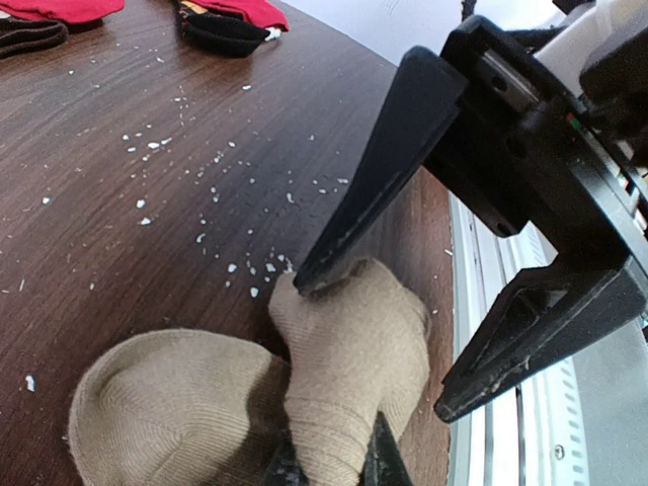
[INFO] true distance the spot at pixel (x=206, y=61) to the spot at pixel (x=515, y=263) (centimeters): 30
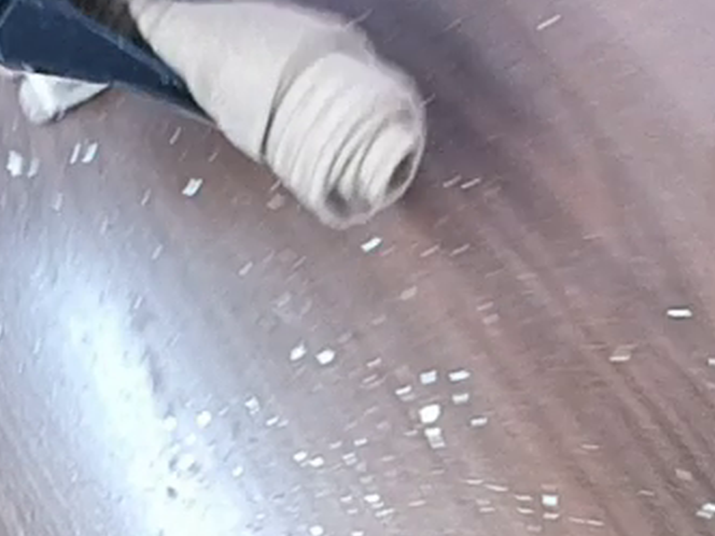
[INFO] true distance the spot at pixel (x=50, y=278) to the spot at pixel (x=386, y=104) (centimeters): 17
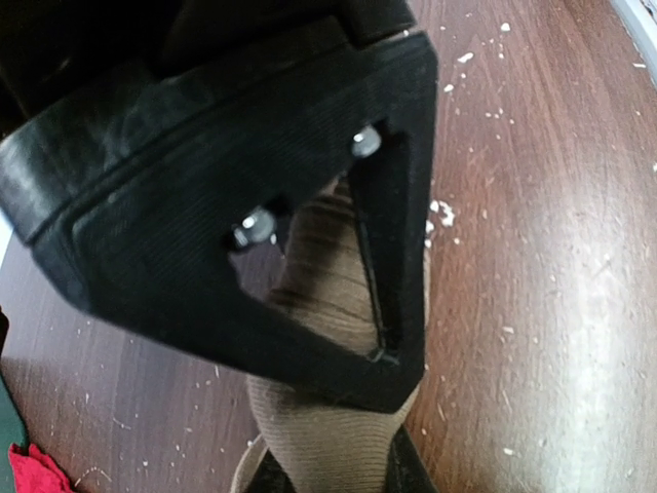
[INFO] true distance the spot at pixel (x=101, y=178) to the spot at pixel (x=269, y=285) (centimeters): 11
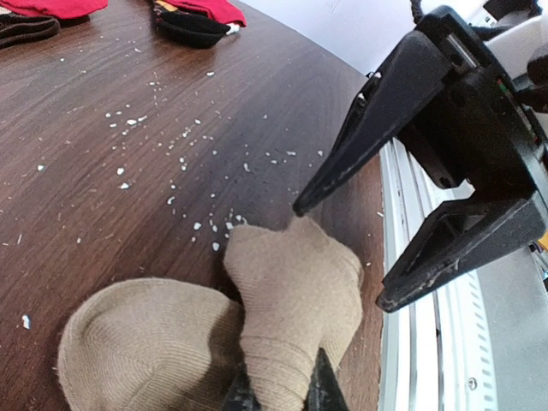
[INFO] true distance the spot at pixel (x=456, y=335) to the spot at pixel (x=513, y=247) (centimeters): 13
